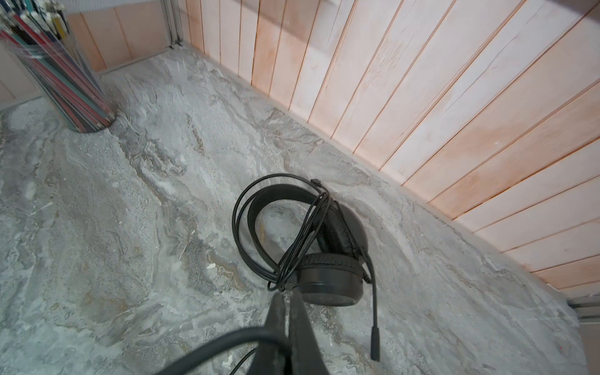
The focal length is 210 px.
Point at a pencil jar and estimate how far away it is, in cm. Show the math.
Position in the image: (53, 60)
Edges: (41, 89), (83, 57)
Apparent span = sqrt((83 - 41)**2 + (89 - 57)**2) = 53 px
True span ~ 8.3 cm
Depth = focal length * true span / apparent span = 210 * 8.3 / 53 = 32.9 cm
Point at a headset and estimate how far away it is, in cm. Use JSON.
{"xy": [328, 274], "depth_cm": 26.0}
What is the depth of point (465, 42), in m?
0.331
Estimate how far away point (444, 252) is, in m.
0.429
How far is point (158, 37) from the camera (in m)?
0.628
